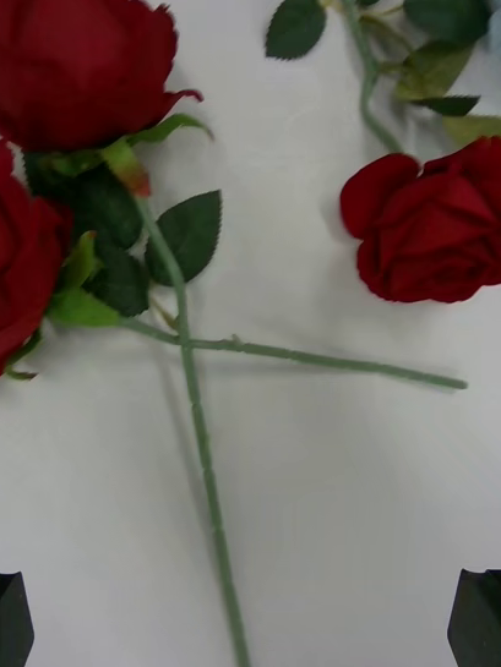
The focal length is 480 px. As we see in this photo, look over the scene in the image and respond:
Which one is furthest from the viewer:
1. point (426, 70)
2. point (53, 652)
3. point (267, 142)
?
point (426, 70)

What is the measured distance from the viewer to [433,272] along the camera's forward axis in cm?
24.4

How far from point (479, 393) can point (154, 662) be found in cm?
25.2

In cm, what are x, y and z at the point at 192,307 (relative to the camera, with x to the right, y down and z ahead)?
(-3.0, -1.3, 24.8)

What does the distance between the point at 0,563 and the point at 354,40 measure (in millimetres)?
339

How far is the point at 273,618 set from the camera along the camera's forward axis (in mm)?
259

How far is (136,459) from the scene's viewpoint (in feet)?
0.769

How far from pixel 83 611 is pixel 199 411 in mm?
109

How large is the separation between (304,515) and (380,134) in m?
0.231

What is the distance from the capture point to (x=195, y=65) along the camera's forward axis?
0.253 metres

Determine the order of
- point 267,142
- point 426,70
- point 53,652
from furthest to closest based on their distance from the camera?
point 426,70
point 267,142
point 53,652

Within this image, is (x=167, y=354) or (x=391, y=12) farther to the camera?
(x=391, y=12)

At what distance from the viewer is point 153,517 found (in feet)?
0.776

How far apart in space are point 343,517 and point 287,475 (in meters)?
0.046

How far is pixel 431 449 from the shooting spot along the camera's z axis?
303mm

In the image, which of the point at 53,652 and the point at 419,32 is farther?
the point at 419,32

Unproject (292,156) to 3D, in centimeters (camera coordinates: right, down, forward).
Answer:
(2.3, -10.0, 27.3)

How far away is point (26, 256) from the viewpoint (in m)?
0.157

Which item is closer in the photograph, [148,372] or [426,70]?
[148,372]

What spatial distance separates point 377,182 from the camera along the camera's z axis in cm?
26.0

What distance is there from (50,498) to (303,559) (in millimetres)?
141

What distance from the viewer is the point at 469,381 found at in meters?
0.317

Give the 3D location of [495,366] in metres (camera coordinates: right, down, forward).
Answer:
(0.166, 0.023, 0.326)
